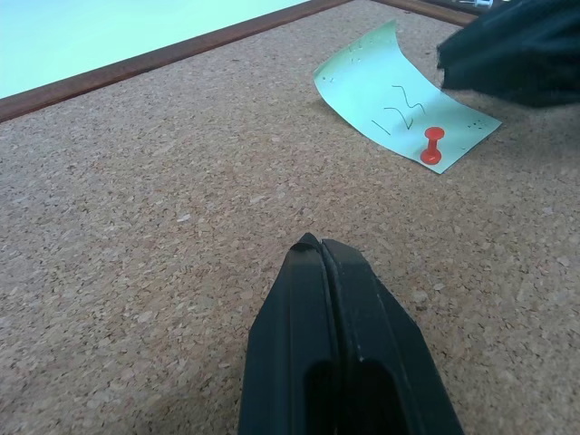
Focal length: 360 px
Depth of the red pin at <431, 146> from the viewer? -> About 13.4cm.
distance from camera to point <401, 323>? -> About 6.9cm.
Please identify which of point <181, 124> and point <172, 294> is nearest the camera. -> Point <172, 294>.
